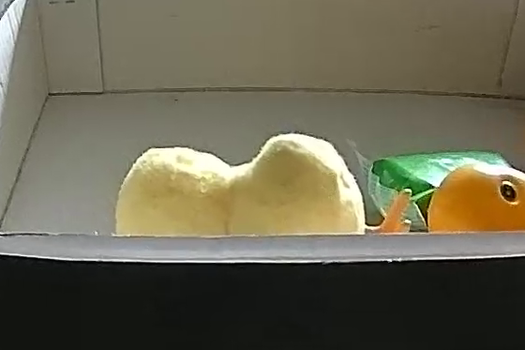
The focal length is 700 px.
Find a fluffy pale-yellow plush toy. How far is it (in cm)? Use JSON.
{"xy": [298, 184], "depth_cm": 20.0}
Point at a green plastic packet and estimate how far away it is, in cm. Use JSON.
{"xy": [413, 172], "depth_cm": 25.0}
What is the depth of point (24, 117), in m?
0.32
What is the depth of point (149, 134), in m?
0.33
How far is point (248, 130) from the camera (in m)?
0.33
